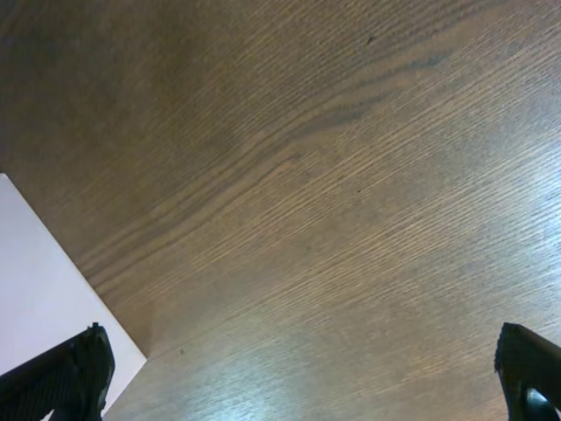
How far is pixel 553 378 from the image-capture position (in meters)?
0.070

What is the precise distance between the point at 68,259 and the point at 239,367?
0.161 meters

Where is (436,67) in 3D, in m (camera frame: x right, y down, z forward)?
(0.086, -0.079, 0.205)

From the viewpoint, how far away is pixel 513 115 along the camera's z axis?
20.4cm

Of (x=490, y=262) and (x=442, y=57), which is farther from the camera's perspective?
(x=490, y=262)

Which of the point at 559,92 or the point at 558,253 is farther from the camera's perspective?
the point at 558,253

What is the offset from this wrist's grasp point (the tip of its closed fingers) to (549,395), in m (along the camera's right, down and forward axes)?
(0.049, 0.002, -0.023)

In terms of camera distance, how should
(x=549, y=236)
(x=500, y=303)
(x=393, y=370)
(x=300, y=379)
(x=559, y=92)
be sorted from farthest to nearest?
1. (x=300, y=379)
2. (x=393, y=370)
3. (x=500, y=303)
4. (x=549, y=236)
5. (x=559, y=92)

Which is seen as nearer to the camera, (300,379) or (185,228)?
(185,228)

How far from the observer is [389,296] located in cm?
25.6

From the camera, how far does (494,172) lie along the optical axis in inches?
8.47

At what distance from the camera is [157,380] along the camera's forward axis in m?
0.331

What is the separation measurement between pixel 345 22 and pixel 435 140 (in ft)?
0.276

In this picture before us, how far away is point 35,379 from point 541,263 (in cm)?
25.8

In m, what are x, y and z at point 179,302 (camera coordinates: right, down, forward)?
(-0.078, 0.071, 0.297)

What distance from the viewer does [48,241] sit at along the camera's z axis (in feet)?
0.982

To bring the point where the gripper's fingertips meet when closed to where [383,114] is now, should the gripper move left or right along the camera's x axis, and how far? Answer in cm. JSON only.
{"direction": "right", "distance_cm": 5.7}

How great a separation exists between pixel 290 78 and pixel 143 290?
197 mm

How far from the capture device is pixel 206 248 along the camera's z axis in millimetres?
276

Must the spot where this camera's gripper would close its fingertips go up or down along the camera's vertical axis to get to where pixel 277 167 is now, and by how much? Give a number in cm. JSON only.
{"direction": "up", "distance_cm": 6.2}

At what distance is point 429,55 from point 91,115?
0.220 metres

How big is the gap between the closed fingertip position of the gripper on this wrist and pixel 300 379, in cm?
22.3

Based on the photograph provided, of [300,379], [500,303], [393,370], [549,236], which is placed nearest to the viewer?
[549,236]

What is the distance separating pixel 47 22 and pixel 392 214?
0.834ft

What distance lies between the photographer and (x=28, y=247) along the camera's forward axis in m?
0.283

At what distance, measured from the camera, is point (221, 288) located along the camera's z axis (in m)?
0.284

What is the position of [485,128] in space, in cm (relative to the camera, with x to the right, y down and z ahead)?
(11.6, -4.7, 20.9)
